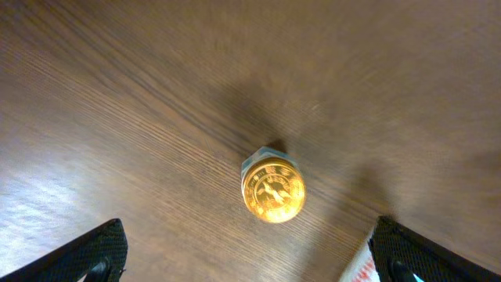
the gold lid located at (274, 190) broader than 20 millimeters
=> Yes.
